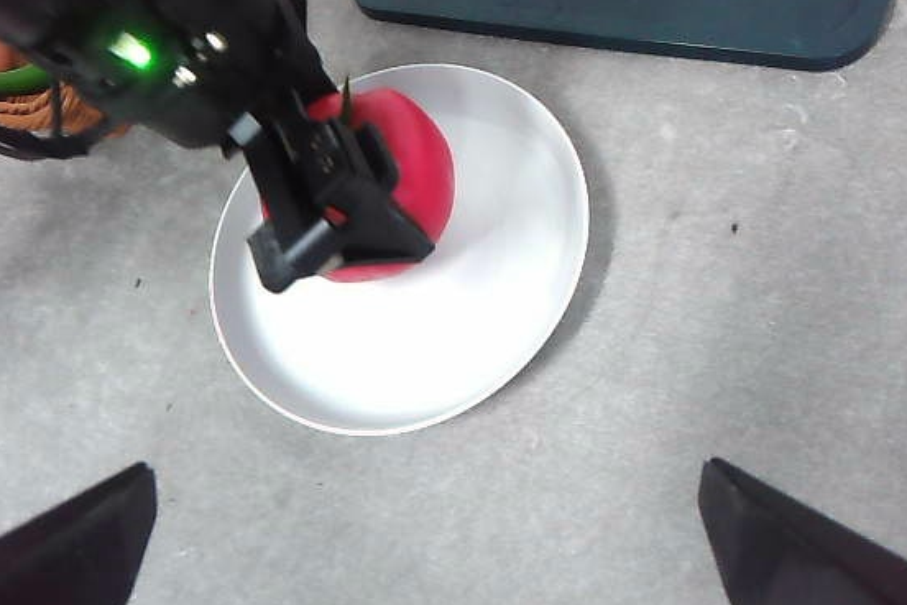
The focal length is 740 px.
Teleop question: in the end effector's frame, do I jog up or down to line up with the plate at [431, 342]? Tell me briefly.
The gripper should go down.
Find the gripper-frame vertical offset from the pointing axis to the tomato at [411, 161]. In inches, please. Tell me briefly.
Around 0.7 inches up, I think.
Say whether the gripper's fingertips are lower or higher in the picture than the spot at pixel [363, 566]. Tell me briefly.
In the picture, the gripper's fingertips appear higher than the spot at pixel [363, 566].
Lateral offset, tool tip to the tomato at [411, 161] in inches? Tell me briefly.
Just about 0.3 inches to the left.
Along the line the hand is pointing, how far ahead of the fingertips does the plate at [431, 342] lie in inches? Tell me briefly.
Around 7.9 inches forward.
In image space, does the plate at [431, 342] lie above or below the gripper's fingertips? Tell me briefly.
The plate at [431, 342] appears above the gripper's fingertips in the photo.
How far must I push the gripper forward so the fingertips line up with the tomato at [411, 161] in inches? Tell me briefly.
Close to 7.8 inches.
